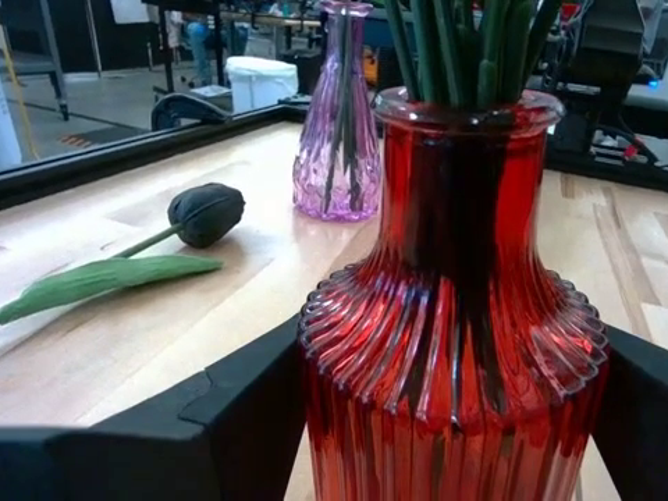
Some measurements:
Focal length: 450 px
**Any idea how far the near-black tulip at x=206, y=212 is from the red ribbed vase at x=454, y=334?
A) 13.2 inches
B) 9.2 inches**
B

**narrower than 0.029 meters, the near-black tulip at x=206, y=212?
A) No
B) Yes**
A

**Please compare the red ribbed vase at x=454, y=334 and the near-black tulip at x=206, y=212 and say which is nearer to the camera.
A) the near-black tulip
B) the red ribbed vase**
B

